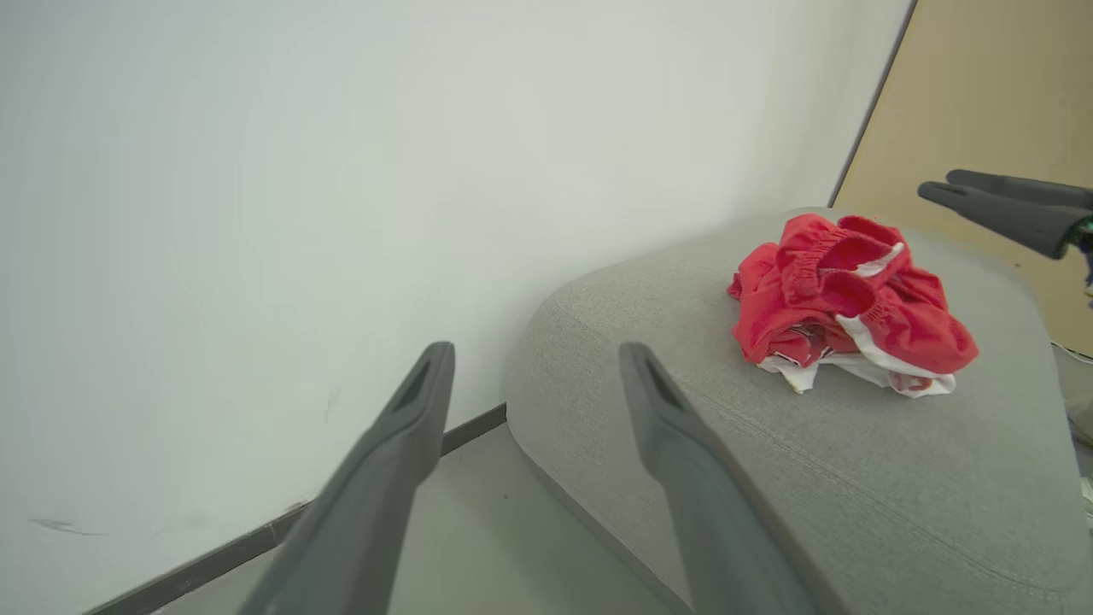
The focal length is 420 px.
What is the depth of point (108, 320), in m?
0.304
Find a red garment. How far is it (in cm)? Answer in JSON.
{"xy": [814, 280], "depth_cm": 31.4}
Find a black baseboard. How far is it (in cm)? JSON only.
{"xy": [218, 562], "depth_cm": 45.5}
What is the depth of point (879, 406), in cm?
33.9
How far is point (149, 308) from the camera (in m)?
0.320
